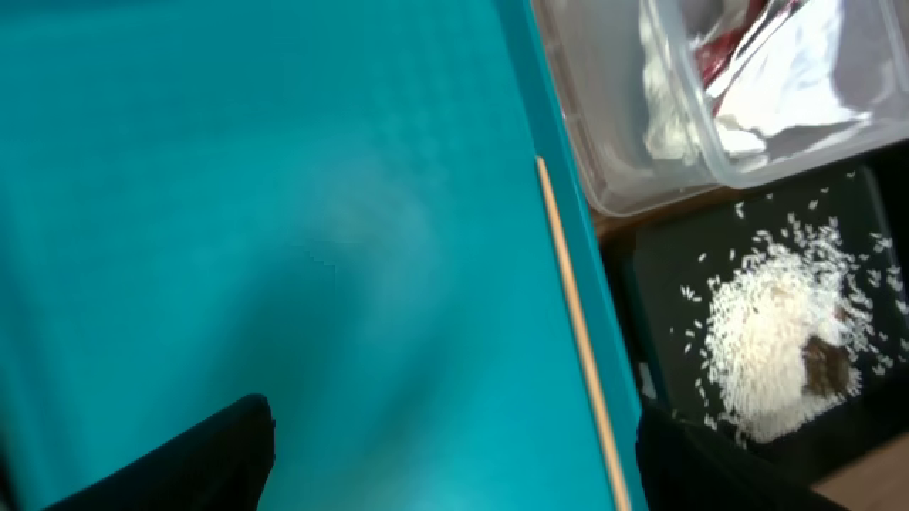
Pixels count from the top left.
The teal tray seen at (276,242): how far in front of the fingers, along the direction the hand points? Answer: Roughly 6.1 in.
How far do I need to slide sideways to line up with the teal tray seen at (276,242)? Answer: Close to 3.8 in left.
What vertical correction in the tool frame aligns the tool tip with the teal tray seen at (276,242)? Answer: It's 1.2 in down in the gripper's frame.
